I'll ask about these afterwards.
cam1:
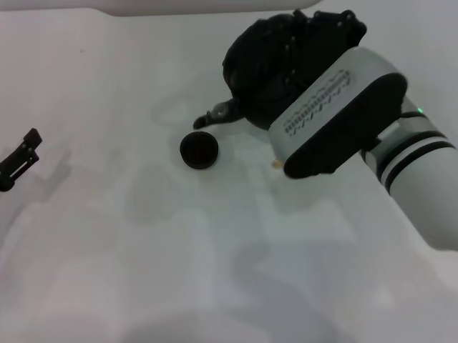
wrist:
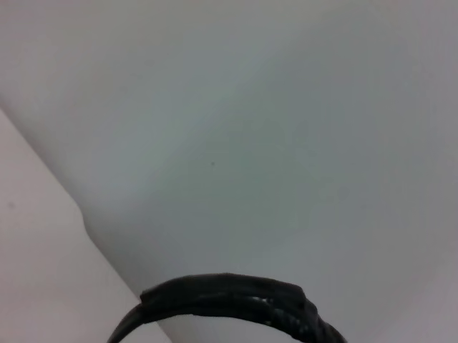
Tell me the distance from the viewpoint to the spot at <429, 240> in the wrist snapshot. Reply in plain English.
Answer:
The camera is 0.415 m from the spot at <429, 240> in the wrist snapshot.
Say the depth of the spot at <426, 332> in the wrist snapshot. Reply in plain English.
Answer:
Roughly 0.407 m from the viewpoint.
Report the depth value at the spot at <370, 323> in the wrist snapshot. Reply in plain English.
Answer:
Looks like 0.426 m.
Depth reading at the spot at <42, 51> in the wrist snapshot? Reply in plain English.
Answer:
About 0.607 m from the camera.
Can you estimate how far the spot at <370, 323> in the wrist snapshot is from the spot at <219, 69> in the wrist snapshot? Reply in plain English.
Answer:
My estimate is 0.323 m.
